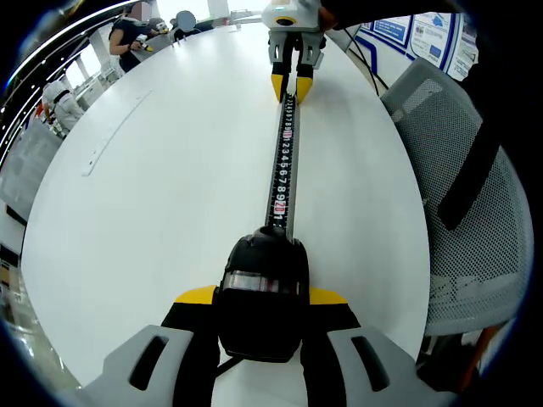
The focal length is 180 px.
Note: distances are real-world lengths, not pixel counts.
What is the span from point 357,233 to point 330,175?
7.7 centimetres

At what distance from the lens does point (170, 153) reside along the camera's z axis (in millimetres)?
231

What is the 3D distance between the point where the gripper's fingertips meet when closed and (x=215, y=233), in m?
0.093

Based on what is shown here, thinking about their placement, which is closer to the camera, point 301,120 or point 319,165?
point 319,165

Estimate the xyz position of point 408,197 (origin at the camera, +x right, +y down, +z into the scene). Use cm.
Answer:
(19.4, -1.4, 19.2)

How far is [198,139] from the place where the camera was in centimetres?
23.9

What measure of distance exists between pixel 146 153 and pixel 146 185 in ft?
0.229

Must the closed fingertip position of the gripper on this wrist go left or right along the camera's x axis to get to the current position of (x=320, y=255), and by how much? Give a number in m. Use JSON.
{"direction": "right", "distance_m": 0.049}

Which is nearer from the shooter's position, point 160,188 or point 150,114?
point 160,188

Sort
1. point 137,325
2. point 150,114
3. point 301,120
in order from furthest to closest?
point 150,114
point 301,120
point 137,325

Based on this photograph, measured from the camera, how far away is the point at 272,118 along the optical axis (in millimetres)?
252

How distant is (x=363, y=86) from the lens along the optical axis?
12.44 inches

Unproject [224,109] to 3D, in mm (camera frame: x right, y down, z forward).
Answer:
(-74, -167, 270)

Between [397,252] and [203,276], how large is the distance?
0.217 meters

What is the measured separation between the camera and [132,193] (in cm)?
20.4

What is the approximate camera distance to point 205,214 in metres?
0.189

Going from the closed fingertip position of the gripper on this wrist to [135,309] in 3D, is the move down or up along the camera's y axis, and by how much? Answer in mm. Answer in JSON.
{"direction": "down", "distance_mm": 58}

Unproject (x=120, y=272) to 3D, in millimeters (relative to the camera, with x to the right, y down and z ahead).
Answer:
(-184, 82, 156)

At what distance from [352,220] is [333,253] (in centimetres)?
4.5

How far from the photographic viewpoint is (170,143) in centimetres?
24.1

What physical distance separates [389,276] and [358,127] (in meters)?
0.225

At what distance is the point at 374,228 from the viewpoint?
0.585 feet

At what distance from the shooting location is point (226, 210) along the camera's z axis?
0.191 meters

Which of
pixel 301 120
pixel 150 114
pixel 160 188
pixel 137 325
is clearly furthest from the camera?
pixel 150 114

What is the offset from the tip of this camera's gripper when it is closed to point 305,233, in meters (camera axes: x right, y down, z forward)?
(0.034, -0.031, 0.064)

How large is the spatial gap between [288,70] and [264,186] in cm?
20.5

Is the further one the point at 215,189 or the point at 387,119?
the point at 387,119
